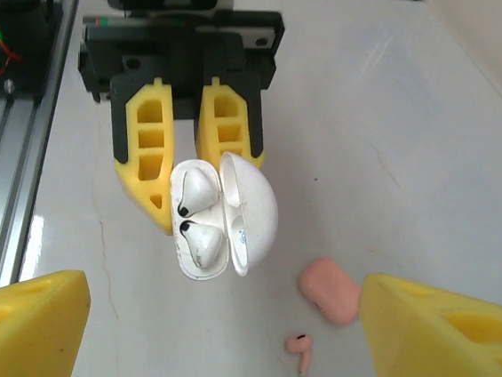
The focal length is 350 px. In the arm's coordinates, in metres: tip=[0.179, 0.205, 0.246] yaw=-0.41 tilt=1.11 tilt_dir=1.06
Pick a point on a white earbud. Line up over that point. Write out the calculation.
White earbud: at (204, 238)
Where the gripper would land: (168, 374)
Error right in the image: about -0.002 m
Error up in the image: about 0.027 m
Image right, in the arm's axes = (cos(yaw), sin(yaw)) = (cos(-0.41), sin(-0.41)) = (0.917, -0.399)
Image up, in the arm's axes = (-sin(yaw), cos(yaw)) = (0.399, 0.917)
Move = error right * image right + error up * image up = -0.002 * (0.917, -0.399) + 0.027 * (0.399, 0.917) = (0.009, 0.026) m
Goal = tip + move = (0.179, 0.205) + (0.009, 0.026) = (0.188, 0.231) m
Length of the move = sqrt(0.009^2 + 0.026^2) = 0.028 m
Lined up before moving (within 0.02 m)? 0.028 >= 0.02, so no
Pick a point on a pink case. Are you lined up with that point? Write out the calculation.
Pink case: at (326, 285)
Where the gripper would land: (168, 374)
Error right in the image: about 0.139 m
Error up in the image: about 0.072 m
Image right, in the arm's axes = (cos(yaw), sin(yaw)) = (cos(-0.41), sin(-0.41)) = (0.917, -0.399)
Image up, in the arm's axes = (-sin(yaw), cos(yaw)) = (0.399, 0.917)
Move = error right * image right + error up * image up = 0.139 * (0.917, -0.399) + 0.072 * (0.399, 0.917) = (0.156, 0.011) m
Goal = tip + move = (0.179, 0.205) + (0.156, 0.011) = (0.335, 0.216) m
Length of the move = sqrt(0.156^2 + 0.011^2) = 0.156 m
Lined up (within 0.02 m)? 0.156 >= 0.02, so no
